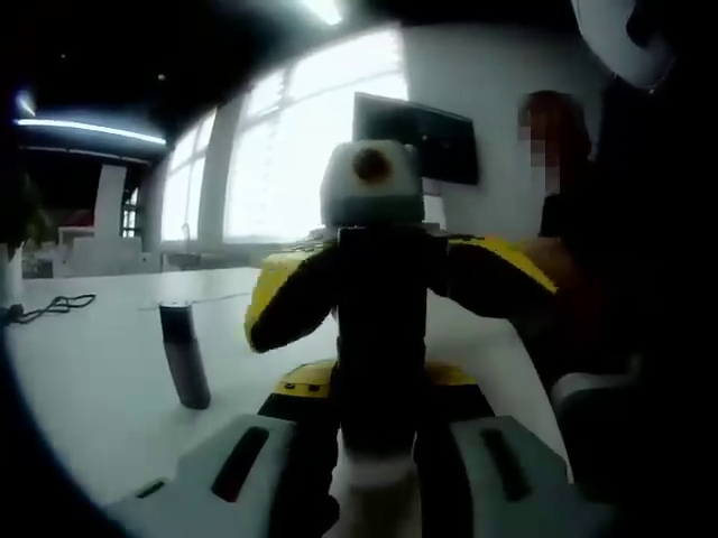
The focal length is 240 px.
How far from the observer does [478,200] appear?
1.060 meters

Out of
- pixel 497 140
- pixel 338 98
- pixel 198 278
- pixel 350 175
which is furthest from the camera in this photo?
pixel 338 98

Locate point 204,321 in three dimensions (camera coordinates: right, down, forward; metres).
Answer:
(-0.265, 0.092, 0.314)

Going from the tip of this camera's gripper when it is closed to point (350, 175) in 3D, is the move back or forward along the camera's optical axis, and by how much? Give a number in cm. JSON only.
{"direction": "forward", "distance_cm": 3.0}

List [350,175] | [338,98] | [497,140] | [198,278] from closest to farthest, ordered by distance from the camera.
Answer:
[350,175] → [198,278] → [497,140] → [338,98]

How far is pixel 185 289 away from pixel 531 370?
744 millimetres

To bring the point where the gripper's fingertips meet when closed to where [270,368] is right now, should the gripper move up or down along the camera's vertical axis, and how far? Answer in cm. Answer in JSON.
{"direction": "down", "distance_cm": 5.1}

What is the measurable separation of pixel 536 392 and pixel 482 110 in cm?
138.9

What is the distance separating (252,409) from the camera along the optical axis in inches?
5.27

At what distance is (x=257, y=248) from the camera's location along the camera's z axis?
1.777 m

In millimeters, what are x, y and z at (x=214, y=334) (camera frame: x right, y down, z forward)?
(-209, 96, 268)

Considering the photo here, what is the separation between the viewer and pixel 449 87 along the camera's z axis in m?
1.087

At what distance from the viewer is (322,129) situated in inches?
60.11

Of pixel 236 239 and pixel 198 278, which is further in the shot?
pixel 236 239

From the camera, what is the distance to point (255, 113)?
1836mm

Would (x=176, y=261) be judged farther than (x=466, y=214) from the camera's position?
Yes

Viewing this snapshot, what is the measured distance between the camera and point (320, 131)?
1.536 metres

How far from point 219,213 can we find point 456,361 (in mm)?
2441

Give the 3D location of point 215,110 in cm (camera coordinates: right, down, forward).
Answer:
(-199.2, -202.0, 216.2)

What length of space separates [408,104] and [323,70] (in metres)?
1.280

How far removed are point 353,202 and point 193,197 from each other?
3068mm

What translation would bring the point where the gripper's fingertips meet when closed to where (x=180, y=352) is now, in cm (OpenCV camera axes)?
(-12.7, 1.0, -0.7)

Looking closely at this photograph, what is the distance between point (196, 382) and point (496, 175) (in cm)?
128.9

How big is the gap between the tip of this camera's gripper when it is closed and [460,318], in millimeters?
312

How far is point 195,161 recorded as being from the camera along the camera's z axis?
7.470 feet

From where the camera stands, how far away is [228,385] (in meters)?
0.160

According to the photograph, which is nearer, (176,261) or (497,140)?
(497,140)
